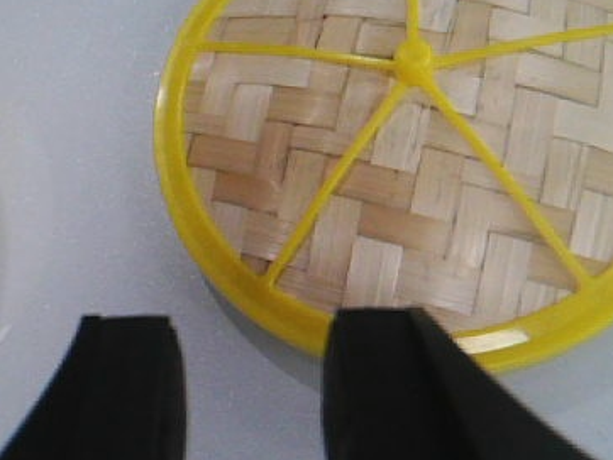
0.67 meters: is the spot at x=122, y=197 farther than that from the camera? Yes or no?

No.

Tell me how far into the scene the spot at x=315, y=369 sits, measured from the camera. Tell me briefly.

The depth of the spot at x=315, y=369 is 33.0 centimeters.

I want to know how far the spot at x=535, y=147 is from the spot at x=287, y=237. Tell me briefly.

The spot at x=535, y=147 and the spot at x=287, y=237 are 9.8 centimeters apart.

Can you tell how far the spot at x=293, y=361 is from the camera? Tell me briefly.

From the viewpoint of this photo, the spot at x=293, y=361 is 33.3 centimeters away.

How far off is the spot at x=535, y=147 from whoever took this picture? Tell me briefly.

The depth of the spot at x=535, y=147 is 31.5 centimeters.

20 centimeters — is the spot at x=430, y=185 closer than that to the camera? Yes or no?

No.

